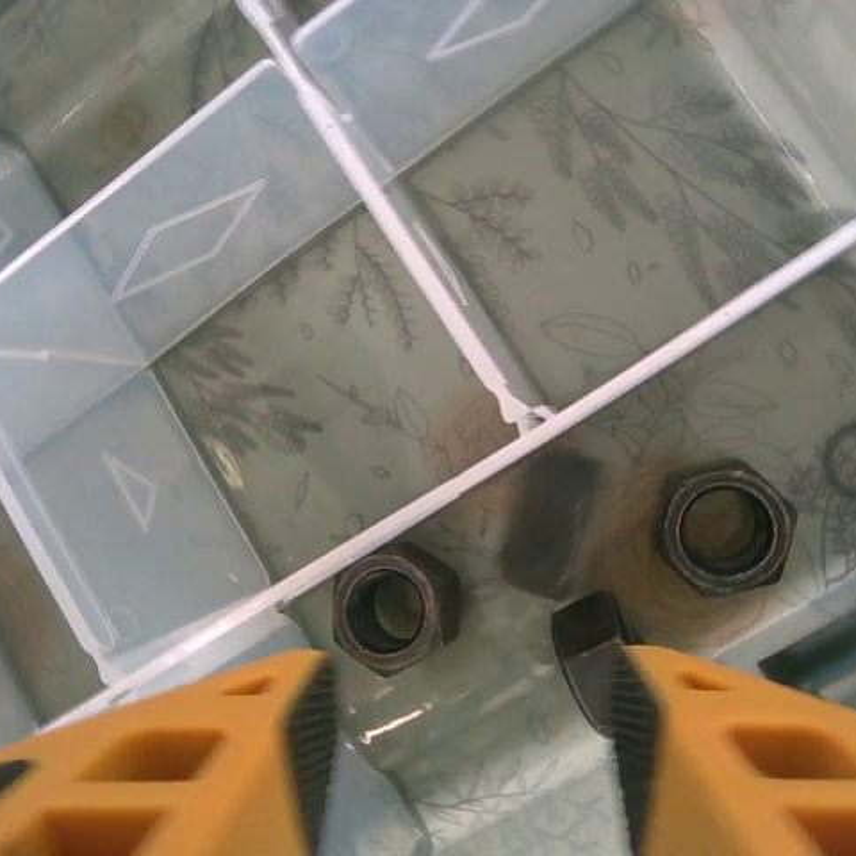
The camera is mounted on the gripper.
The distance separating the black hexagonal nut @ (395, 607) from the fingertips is 6 cm.
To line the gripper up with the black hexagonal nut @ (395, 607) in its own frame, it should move 2 cm left and 3 cm down.
